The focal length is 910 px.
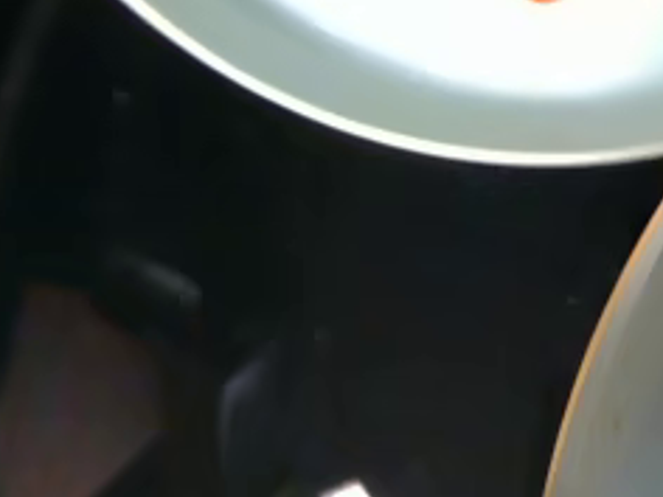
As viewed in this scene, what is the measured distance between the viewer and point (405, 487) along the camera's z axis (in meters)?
0.160

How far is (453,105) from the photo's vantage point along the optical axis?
14.6cm

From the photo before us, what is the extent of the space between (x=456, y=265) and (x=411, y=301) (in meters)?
0.010

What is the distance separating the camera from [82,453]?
185 millimetres

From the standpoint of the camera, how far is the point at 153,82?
6.98 inches

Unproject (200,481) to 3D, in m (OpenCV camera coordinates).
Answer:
(-0.023, 0.043, 0.175)

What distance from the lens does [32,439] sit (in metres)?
0.188

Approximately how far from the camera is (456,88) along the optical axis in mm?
148

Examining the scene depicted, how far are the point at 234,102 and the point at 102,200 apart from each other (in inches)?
1.24

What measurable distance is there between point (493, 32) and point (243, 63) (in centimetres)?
3.9

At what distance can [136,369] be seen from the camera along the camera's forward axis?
18.0 centimetres

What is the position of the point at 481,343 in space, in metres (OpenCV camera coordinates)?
(0.026, 0.016, 0.155)

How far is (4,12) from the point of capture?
18.0cm

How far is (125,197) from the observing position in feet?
0.589

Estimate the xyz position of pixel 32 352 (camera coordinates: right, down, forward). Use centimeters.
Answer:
(-5.5, 2.0, 18.8)

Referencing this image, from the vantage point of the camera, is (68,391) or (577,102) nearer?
(577,102)

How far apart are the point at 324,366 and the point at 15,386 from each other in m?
0.063

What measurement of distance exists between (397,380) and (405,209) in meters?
0.030
